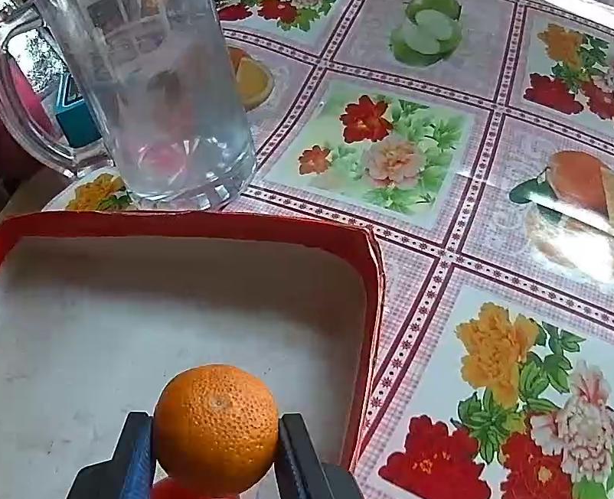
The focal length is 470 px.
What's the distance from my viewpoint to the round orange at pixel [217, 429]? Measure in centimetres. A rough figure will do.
Roughly 10 cm.
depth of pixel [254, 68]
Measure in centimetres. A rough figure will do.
32 cm, roughly.
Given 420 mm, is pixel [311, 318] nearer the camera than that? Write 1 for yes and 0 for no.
1
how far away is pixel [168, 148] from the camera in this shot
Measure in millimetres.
Estimated at 237 mm.
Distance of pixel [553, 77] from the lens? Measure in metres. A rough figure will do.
It's about 0.28 m away.
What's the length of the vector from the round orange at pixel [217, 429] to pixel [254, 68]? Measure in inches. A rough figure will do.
Estimated: 11 in.
